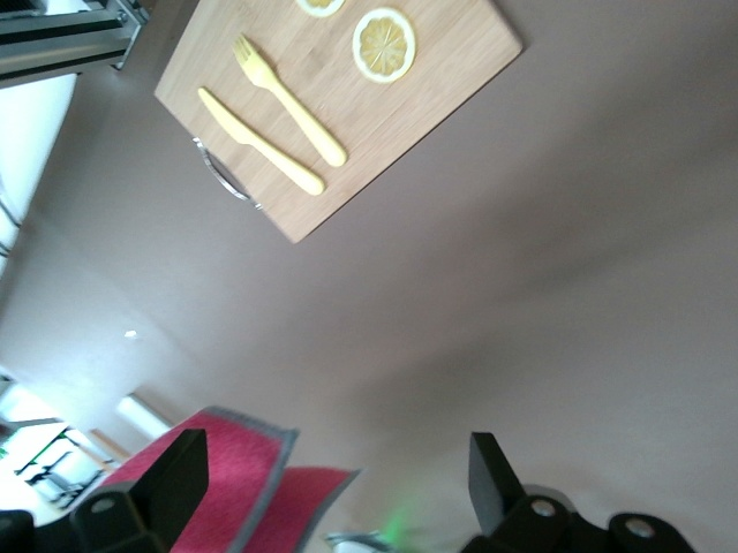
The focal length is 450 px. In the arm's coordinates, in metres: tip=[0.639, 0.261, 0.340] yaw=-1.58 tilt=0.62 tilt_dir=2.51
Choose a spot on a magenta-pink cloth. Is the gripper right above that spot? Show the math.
Magenta-pink cloth: pixel (308, 490)
Spot straight below the gripper: (491, 151)
Error right in the picture ~ -0.052 m
Error up in the picture ~ -0.137 m
Picture right, in the arm's axes = (cos(yaw), sin(yaw)) = (cos(-1.58), sin(-1.58)) = (-0.009, -1.000)
Picture up, in the arm's axes = (-sin(yaw), cos(yaw)) = (1.000, -0.009)
Move = error right * picture right + error up * picture up = -0.052 * (-0.009, -1.000) + (-0.137) * (1.000, -0.009) = (-0.137, 0.053) m
New position = tip + move = (0.639, 0.261) + (-0.137, 0.053) = (0.502, 0.314) m
Distance to move = sqrt((-0.137)**2 + 0.053**2) = 0.147 m
Lined up (within 0.02 m)? 0.147 >= 0.02, so no
